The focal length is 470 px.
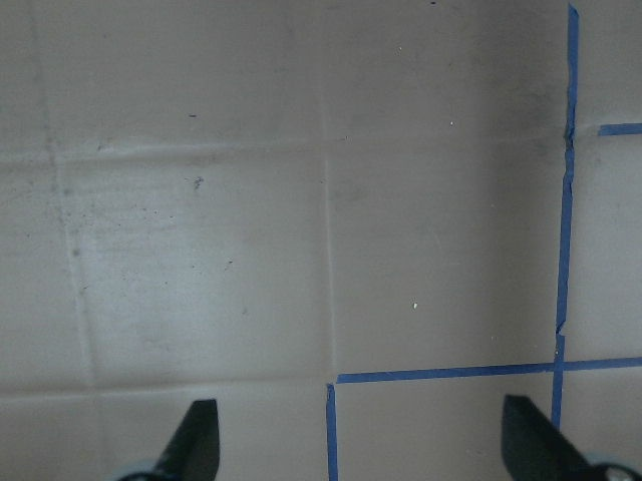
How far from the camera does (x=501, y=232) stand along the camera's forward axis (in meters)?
0.457

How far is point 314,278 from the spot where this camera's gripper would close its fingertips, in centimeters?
30.4

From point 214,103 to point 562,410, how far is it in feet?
1.551

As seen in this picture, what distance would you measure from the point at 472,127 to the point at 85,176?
0.369 meters

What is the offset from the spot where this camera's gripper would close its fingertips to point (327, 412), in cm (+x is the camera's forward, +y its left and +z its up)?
(32.9, 0.7, -12.3)

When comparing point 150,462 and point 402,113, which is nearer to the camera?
point 402,113

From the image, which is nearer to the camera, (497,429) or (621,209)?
(621,209)

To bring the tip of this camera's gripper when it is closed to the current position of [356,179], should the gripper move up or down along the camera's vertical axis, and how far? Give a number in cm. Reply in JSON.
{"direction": "up", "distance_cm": 11.6}

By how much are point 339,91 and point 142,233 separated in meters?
0.232

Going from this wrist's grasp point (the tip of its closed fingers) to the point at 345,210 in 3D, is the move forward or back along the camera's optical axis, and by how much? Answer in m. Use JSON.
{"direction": "forward", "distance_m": 0.291}

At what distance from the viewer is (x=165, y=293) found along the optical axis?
0.463 meters

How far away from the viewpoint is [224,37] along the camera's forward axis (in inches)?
16.59

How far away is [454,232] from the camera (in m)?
0.457

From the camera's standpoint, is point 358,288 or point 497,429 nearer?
point 358,288

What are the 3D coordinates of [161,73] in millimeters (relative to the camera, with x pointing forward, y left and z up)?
(426, 148, 153)

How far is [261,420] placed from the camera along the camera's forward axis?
489 millimetres

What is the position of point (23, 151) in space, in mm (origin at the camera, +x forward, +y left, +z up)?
(436, 281, 84)

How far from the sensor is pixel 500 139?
0.441 m

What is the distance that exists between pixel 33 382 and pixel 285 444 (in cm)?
26.8

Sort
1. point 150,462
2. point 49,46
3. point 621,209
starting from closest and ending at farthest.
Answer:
point 49,46, point 621,209, point 150,462

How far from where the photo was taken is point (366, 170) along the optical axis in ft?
1.459

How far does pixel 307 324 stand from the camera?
471mm

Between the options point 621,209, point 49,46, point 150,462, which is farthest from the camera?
point 150,462

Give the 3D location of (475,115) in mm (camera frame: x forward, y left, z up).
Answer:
(437, -143, 117)

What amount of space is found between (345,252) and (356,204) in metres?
0.048

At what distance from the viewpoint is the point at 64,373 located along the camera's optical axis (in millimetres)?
476

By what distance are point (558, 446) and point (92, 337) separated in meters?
0.461
